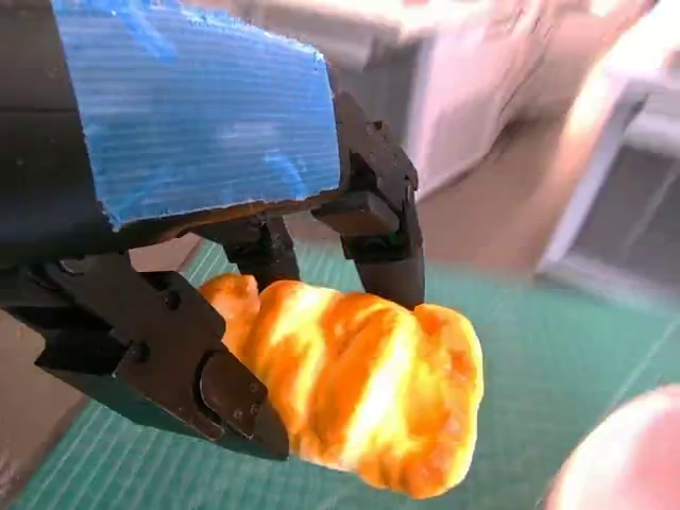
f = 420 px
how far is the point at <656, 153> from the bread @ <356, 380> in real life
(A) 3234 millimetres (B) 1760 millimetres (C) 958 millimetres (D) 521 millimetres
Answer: C
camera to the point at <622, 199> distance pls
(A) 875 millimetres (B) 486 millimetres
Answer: A
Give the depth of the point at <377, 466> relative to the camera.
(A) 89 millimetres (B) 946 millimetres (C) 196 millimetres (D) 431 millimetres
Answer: A
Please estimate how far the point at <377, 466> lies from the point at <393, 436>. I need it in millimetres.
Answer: 7 millimetres
